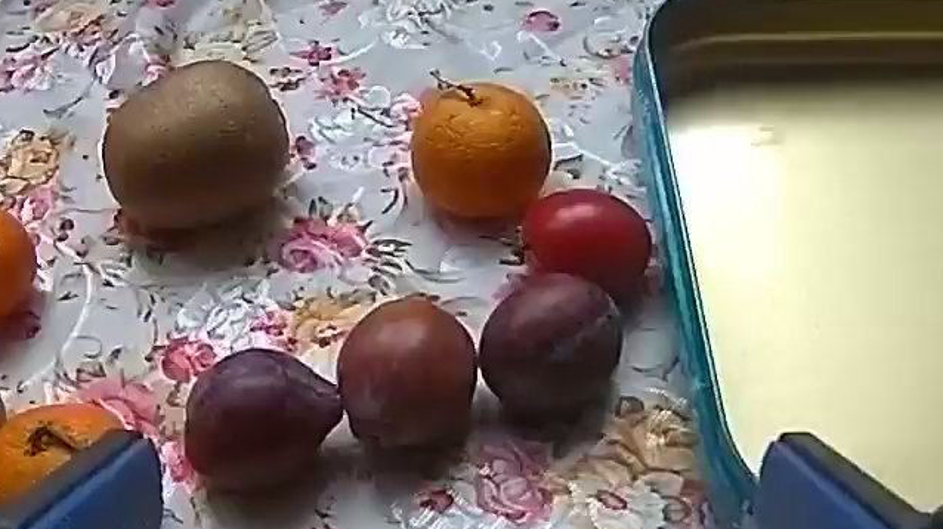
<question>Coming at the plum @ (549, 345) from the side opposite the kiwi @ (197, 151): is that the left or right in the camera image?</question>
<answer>right</answer>
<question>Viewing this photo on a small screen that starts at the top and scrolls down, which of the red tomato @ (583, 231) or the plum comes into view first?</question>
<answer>the red tomato</answer>
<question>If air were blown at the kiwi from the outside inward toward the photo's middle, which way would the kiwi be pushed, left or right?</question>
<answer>right</answer>
